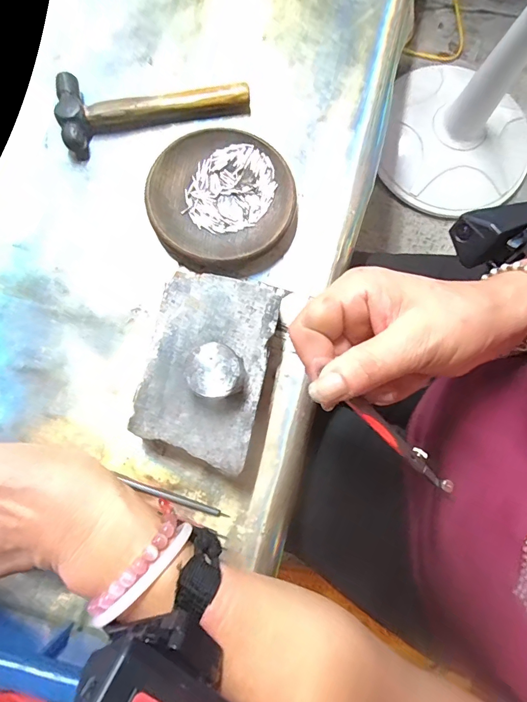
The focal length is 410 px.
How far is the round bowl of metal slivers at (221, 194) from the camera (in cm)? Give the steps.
Edges: (145, 203), (296, 203)
Physical size across the line of sight ≈ 12.0 cm
Apparent size = 296 - 145 = 151 px
Depth = focal length × physical size / apparent size = 410 × 12.0 / 151 = 32.6 cm
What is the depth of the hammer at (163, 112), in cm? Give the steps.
Edges: (57, 100), (249, 111)
Physical size across the line of sight ≈ 15.8 cm
Apparent size = √((249 - 57)² + (111 - 100)²) = 192 px
Depth = focal length × physical size / apparent size = 410 × 15.8 / 192 = 33.7 cm
